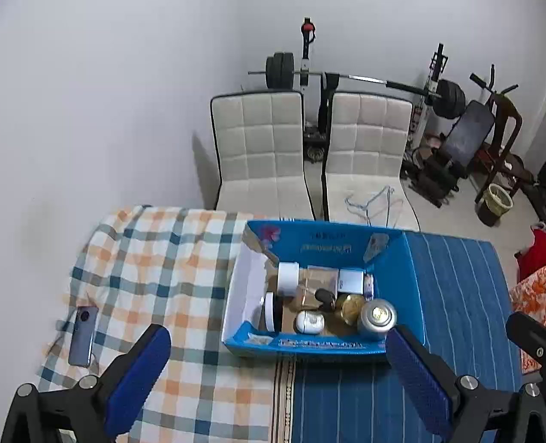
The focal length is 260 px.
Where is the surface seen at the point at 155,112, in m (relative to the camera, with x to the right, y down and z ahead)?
(-0.417, -0.403, 0.821)

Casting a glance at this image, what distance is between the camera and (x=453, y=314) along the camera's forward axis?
1.534 feet

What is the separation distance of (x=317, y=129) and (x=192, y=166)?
3.955ft

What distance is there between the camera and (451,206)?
1.673m

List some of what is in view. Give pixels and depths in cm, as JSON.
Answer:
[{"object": "phone", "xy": [83, 335], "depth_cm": 44.6}, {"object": "blue box", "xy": [412, 275], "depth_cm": 42.3}, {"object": "can", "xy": [378, 318], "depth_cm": 39.8}]

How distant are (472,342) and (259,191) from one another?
999mm

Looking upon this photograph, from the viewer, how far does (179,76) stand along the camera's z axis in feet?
3.027

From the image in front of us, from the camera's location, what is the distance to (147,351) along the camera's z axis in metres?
0.085

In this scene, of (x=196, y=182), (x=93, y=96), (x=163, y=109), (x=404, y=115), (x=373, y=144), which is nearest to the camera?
(x=93, y=96)

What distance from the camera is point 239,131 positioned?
1.089 m

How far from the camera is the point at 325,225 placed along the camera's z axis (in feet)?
1.661

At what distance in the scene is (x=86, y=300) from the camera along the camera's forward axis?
503mm

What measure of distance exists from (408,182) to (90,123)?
2.012 meters

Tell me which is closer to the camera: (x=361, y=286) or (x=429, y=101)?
(x=361, y=286)

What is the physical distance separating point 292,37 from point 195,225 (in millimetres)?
1700

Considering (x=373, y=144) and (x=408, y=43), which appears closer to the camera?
(x=373, y=144)

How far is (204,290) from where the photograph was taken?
532 millimetres

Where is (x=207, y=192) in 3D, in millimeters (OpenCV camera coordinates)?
(-370, -168, 1451)
